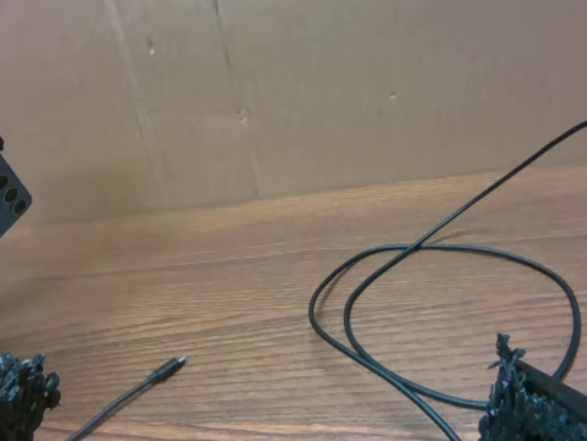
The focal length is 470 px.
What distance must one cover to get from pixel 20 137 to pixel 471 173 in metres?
0.639

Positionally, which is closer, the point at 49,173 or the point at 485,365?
the point at 485,365

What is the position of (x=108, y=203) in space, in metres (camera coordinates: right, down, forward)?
(-0.283, -0.025, 0.699)

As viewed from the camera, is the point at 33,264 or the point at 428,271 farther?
the point at 33,264

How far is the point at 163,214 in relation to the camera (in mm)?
677

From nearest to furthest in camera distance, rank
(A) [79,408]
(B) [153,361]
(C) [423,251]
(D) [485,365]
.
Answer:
(D) [485,365] → (A) [79,408] → (B) [153,361] → (C) [423,251]

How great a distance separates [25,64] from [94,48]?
0.111 metres

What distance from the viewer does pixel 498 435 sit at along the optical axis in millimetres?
95

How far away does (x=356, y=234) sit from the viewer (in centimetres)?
52.2

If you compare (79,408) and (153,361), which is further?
(153,361)

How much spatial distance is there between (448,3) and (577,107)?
0.195 metres

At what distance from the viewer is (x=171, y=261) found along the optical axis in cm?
54.5

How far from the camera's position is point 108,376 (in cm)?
38.3

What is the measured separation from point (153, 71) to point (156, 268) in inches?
10.36

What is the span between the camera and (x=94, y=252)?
23.78 inches

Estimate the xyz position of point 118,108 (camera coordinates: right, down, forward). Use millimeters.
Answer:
(-243, -155, 631)

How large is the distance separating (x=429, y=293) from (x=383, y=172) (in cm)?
24.8

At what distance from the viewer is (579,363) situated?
0.315 meters

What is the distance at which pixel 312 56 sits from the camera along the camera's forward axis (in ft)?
1.868

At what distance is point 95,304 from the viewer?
49.0cm

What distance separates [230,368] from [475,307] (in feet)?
0.659

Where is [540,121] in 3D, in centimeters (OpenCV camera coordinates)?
(29.3, -11.8, 56.7)

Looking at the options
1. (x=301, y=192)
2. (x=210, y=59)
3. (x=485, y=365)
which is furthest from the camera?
(x=301, y=192)
